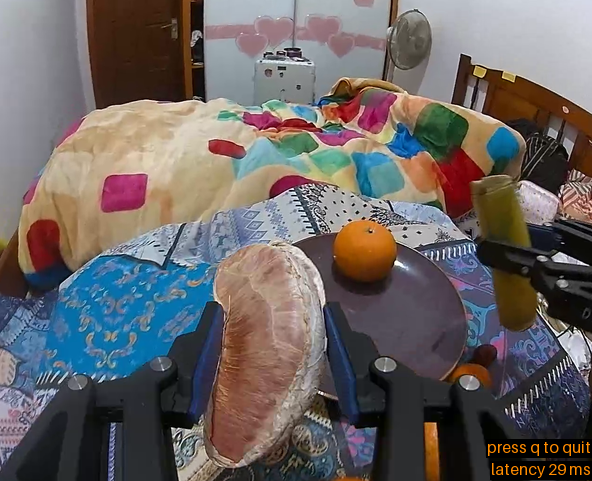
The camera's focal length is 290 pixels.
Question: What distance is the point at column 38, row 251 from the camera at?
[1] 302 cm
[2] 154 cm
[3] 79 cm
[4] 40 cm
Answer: [4]

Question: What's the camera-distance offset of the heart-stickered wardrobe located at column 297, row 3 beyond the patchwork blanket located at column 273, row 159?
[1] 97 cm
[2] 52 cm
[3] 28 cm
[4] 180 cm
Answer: [1]

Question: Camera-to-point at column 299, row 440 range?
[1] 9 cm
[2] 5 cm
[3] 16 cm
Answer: [3]

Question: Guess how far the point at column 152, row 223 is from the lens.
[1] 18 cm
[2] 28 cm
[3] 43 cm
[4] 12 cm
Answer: [3]

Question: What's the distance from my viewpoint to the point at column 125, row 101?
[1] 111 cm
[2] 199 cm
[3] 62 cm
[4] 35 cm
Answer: [2]

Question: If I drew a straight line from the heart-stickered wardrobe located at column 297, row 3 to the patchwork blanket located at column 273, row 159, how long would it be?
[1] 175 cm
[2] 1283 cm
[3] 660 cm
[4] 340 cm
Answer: [1]

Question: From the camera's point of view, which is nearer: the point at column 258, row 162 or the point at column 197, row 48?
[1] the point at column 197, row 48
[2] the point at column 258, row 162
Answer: [2]

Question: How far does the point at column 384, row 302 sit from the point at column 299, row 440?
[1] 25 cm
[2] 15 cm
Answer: [2]

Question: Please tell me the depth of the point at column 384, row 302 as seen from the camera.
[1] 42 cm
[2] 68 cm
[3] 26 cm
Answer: [3]

